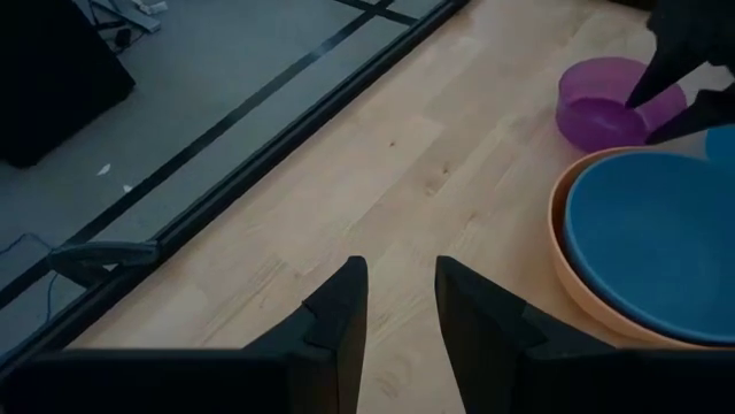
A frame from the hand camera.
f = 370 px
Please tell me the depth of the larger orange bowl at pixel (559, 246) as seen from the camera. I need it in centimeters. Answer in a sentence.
The larger orange bowl at pixel (559, 246) sits about 28.9 centimeters away.
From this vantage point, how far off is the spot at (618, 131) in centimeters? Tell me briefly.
Depth: 38.3 centimeters.
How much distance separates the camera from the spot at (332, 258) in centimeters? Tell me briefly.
Somewhere near 36.6 centimeters.
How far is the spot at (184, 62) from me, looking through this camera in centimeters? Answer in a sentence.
Its depth is about 193.6 centimeters.
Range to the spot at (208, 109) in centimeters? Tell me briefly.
170.6 centimeters or so.
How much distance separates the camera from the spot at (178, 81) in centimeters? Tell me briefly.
185.0 centimeters from the camera.
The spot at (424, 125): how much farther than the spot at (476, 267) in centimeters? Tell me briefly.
10.7 centimeters more distance.
